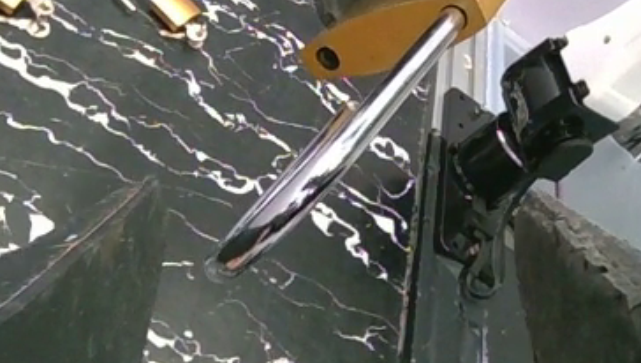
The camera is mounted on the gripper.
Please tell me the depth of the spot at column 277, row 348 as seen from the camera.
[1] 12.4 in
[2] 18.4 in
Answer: 2
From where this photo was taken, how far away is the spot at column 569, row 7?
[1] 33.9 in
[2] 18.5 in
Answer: 1
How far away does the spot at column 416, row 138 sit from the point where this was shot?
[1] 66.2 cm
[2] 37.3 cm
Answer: 1
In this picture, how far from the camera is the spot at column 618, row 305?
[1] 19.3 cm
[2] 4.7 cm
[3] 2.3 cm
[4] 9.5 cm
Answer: 4
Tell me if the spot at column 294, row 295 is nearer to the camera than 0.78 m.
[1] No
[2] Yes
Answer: 2
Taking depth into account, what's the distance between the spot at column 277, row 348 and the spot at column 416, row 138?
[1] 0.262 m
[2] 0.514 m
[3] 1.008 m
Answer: 1
